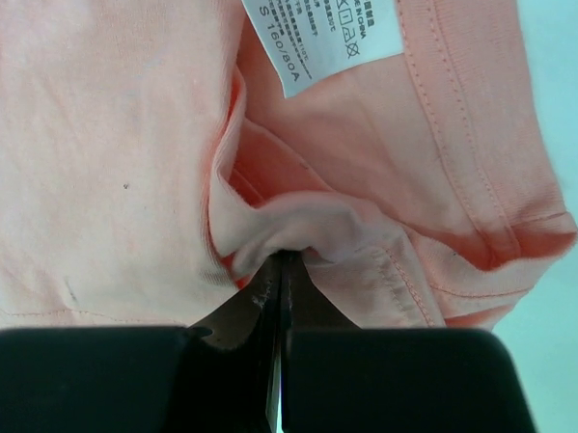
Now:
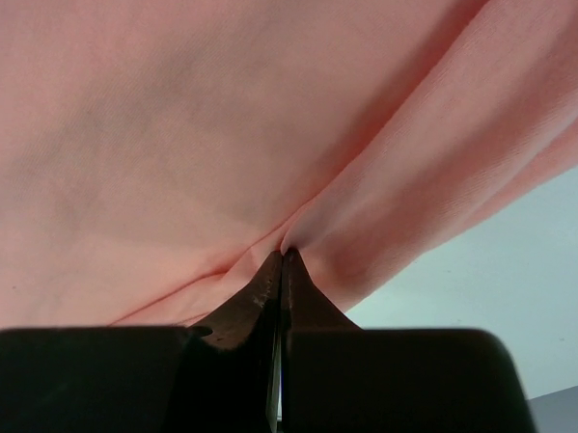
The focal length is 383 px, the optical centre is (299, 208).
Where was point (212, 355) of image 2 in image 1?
on the gripper
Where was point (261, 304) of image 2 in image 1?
on the gripper
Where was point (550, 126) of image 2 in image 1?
hidden
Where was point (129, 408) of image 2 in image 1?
on the gripper
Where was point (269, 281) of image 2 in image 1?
on the gripper
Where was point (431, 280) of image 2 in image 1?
out of view
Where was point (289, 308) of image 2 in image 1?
on the gripper
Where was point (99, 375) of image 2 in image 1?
on the gripper
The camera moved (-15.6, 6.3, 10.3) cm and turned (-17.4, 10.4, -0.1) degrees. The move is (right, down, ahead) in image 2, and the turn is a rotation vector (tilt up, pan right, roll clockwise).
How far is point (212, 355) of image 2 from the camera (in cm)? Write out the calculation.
Match in image 1: it moves with the camera, so can't triangulate
Depth by eye ≈ 4.1 cm
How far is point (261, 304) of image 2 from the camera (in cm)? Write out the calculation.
Match in image 1: it moves with the camera, so can't triangulate
Depth by eye ≈ 9.2 cm
